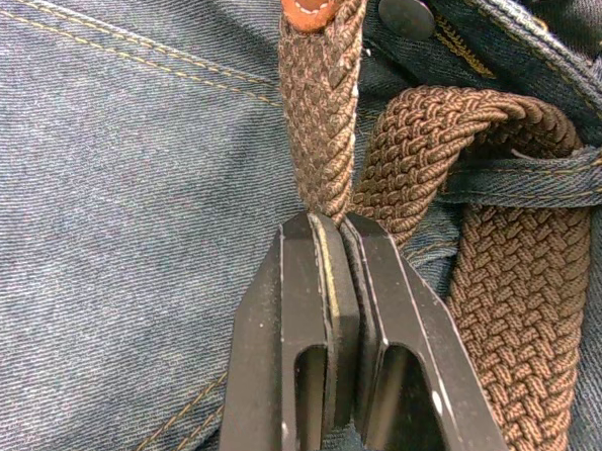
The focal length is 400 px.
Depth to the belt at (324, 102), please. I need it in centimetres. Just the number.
8.0

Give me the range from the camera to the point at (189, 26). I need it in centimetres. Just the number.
13.3

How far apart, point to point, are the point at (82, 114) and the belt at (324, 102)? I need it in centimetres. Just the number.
8.3

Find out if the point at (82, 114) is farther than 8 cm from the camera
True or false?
true

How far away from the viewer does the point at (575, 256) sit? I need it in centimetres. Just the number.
9.8

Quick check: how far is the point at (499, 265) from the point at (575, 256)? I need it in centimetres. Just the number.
1.7

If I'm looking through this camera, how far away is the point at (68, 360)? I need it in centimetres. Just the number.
9.9

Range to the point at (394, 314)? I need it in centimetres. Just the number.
6.1

